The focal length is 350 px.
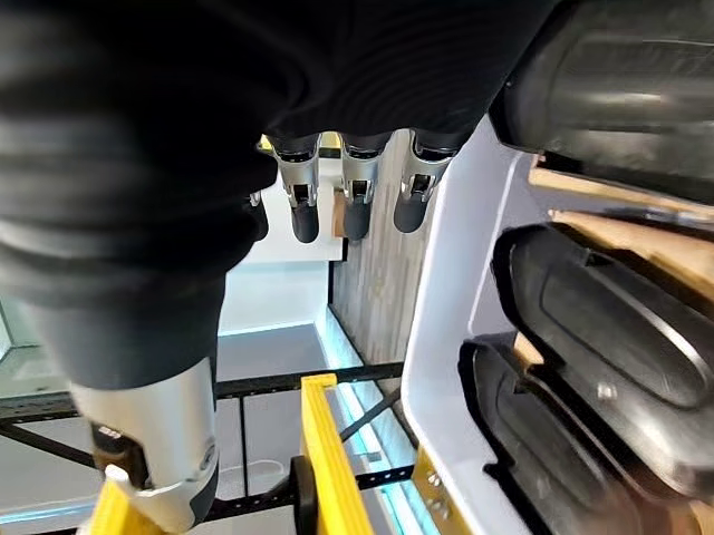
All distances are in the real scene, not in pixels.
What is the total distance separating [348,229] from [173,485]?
0.446 ft

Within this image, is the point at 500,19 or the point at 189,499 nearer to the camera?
the point at 500,19

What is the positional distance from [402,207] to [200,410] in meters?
0.118

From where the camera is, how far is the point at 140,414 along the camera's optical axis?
7.2 cm

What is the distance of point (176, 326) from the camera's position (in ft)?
0.215

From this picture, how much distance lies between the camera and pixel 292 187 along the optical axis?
157 millimetres

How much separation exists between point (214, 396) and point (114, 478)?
0.086 feet

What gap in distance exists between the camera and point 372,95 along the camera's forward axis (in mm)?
74

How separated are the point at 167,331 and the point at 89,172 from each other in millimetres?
29

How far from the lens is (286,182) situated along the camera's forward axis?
15.5 centimetres

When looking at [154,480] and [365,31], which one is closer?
[365,31]

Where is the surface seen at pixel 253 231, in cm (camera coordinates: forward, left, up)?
(7.1, 1.7, 1.1)

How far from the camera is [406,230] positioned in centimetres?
17.4

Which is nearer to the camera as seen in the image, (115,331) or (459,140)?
(115,331)

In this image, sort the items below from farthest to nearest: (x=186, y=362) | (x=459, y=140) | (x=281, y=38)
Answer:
1. (x=459, y=140)
2. (x=186, y=362)
3. (x=281, y=38)

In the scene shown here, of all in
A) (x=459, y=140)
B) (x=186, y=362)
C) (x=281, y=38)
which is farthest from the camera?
(x=459, y=140)

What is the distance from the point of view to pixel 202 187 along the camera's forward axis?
56 mm

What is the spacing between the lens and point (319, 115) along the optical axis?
77mm

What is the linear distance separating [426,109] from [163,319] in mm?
72

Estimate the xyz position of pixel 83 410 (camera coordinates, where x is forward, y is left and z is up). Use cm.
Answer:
(7.3, 5.3, -2.6)

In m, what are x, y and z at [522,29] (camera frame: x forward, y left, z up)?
(0.067, -0.035, 0.049)

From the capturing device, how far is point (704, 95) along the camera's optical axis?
211mm
